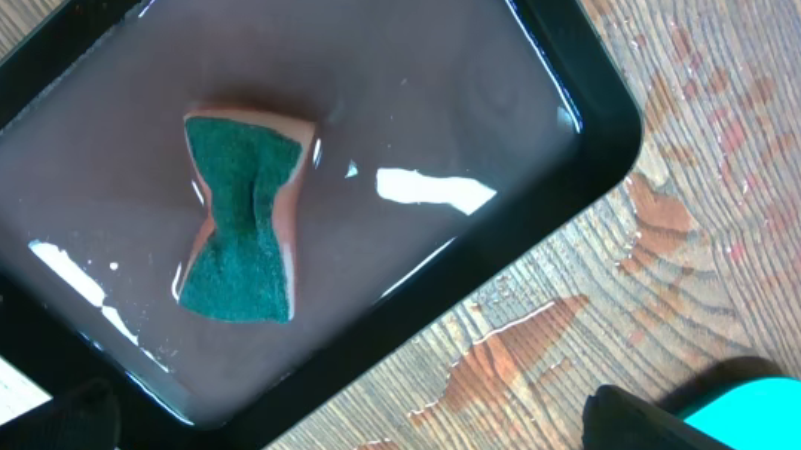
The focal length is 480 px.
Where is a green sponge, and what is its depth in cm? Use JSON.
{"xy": [247, 158], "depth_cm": 20.2}
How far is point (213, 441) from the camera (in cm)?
25.4
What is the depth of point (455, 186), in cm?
23.5
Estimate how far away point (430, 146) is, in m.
0.227
